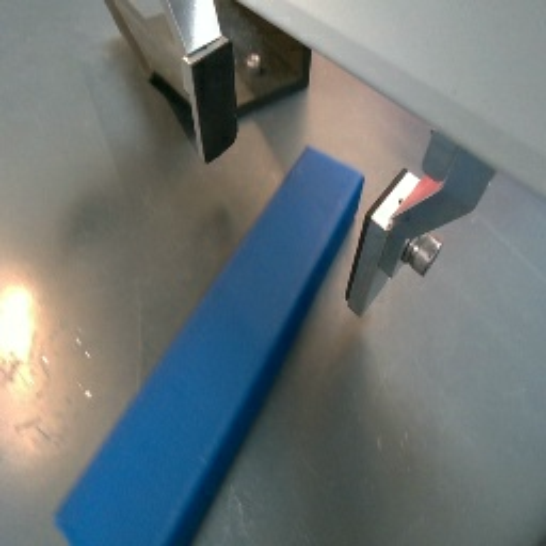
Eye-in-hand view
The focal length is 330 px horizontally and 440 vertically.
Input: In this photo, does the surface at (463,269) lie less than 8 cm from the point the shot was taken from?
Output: no
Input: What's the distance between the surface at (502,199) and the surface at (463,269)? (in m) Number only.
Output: 0.050
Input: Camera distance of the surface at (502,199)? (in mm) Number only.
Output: 180
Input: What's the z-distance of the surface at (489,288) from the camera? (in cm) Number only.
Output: 15.3
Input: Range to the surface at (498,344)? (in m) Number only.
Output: 0.140
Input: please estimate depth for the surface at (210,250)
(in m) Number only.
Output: 0.164
